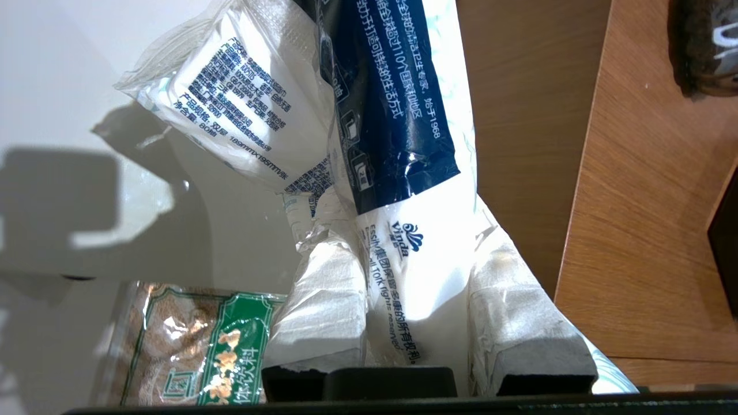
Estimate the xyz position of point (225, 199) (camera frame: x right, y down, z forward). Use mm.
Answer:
(-97, -5, 243)

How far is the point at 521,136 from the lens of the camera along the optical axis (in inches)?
10.03

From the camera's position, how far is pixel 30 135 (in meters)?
0.19

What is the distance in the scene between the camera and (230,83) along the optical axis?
0.10 meters

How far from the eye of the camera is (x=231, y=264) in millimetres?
247

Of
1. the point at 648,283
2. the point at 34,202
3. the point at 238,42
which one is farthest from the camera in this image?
the point at 648,283

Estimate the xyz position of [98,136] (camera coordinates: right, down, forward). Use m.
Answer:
(-0.154, -0.040, 0.207)

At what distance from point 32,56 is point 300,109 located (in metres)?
0.19

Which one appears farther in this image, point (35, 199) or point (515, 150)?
point (515, 150)

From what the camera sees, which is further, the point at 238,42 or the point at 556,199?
the point at 556,199

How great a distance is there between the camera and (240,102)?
0.323 ft

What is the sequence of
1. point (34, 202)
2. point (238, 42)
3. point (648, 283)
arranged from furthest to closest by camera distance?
point (648, 283), point (34, 202), point (238, 42)

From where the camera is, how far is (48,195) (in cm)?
19.6

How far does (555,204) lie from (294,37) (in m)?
0.18

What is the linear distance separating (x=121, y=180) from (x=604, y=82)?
0.29 meters

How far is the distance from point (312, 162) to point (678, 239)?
1.000ft

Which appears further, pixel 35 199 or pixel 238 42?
pixel 35 199

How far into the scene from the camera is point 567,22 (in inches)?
9.92

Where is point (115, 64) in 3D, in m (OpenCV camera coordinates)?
(-0.146, -0.081, 0.209)

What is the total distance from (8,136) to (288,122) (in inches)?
7.17

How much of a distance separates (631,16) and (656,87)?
0.176 ft

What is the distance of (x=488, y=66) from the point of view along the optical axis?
301mm

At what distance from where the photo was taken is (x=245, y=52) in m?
0.10
